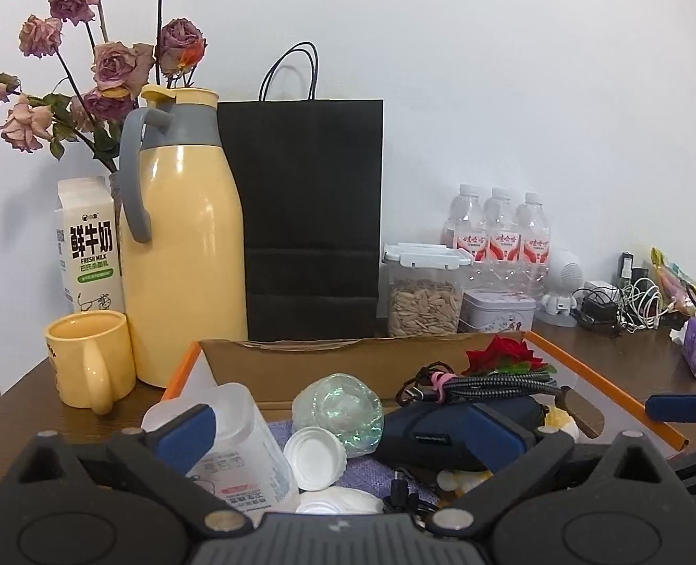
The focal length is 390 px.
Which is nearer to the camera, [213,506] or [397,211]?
[213,506]

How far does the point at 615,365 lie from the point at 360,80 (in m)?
0.586

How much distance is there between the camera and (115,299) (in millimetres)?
450

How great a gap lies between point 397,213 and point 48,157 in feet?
2.103

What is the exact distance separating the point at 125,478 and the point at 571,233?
0.788m

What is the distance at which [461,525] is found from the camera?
0.054 m

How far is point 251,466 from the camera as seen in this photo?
0.548 feet

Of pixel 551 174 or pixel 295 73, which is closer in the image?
pixel 295 73

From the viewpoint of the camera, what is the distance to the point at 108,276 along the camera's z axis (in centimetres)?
43.8

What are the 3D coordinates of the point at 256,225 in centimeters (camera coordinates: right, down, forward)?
(-12.1, -7.7, 50.4)

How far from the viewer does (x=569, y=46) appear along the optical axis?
583 mm

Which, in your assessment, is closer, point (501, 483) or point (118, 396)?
point (501, 483)

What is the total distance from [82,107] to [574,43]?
0.886 metres

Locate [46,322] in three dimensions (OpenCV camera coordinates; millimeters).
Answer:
(-585, 65, 586)

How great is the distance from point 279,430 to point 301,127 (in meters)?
0.374

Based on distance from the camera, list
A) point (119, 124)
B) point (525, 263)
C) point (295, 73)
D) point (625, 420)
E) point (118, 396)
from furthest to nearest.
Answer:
point (525, 263) > point (295, 73) > point (119, 124) > point (118, 396) > point (625, 420)

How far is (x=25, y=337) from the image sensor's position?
585 mm

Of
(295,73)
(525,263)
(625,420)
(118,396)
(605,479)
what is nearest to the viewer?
(605,479)

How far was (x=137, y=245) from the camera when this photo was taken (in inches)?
13.33

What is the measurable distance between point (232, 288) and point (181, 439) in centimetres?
30.7

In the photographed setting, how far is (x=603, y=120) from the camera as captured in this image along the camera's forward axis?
62.5cm

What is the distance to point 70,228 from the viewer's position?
0.386 meters

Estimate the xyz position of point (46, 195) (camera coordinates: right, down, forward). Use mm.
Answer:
(-545, -171, 541)
